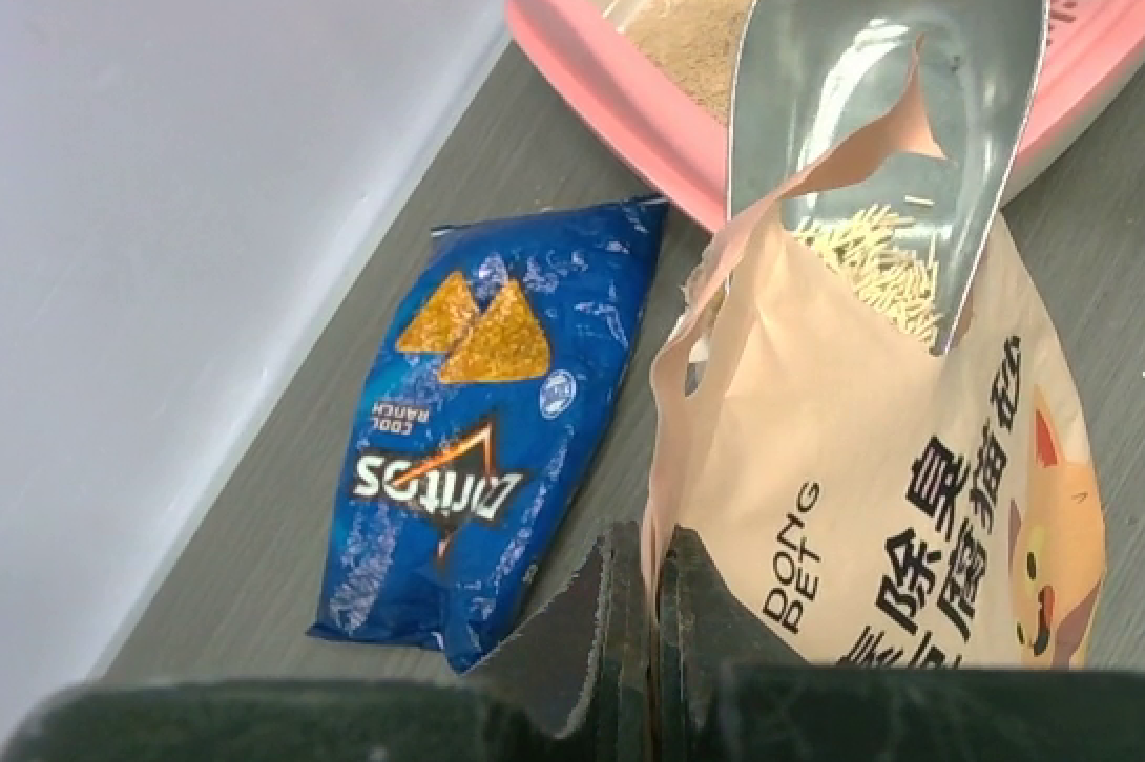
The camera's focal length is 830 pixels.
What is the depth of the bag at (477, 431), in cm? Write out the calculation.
Physical size ≈ 27.5 cm
Opposite edges: (412, 643), (546, 212)
Size in pixels = √((546 - 412)² + (643 - 212)²) = 451 px
Distance = focal length × physical size / size in pixels = 830 × 27.5 / 451 = 50.6 cm
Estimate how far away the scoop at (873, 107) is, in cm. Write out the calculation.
Physical size ≈ 7.6 cm
Opposite edges: (739, 65), (1015, 153)
Size in pixels = √((1015 - 739)² + (153 - 65)²) = 290 px
Distance = focal length × physical size / size in pixels = 830 × 7.6 / 290 = 21.8 cm
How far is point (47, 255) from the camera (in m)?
0.50
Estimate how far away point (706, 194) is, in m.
0.41
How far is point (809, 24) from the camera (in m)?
0.22
